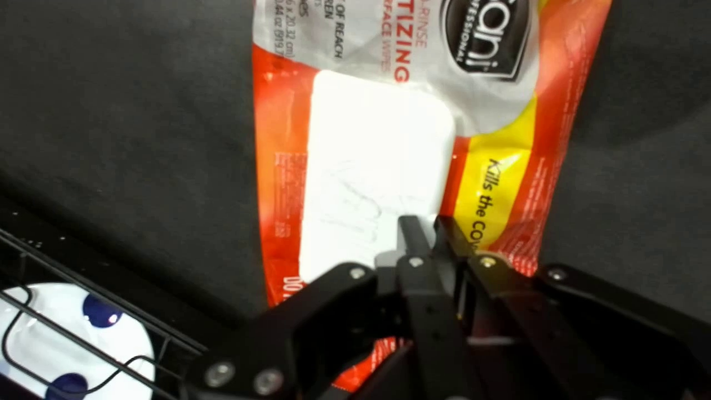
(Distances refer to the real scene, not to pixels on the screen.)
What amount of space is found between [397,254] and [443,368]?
0.083m

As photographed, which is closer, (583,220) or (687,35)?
(687,35)

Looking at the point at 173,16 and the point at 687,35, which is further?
the point at 173,16

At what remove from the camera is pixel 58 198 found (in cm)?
30.1

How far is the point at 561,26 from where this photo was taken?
0.461ft

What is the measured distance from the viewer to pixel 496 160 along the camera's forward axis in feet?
0.527

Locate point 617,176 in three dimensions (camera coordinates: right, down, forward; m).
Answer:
(0.124, -0.012, 0.194)

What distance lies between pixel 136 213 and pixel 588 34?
284mm

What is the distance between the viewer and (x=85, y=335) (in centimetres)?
28.2

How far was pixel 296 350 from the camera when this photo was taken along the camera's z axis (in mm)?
91

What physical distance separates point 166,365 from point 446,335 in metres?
0.249

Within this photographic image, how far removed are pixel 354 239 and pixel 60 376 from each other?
22.4cm

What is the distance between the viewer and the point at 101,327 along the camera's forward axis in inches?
11.06

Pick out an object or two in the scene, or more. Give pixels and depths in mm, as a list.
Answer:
- orange packet [534, 134]: 155 mm

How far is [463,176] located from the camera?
16.5 centimetres

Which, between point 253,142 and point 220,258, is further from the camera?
point 220,258

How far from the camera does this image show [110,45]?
9.30 inches

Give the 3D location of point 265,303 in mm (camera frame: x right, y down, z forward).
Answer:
(-65, 73, 290)
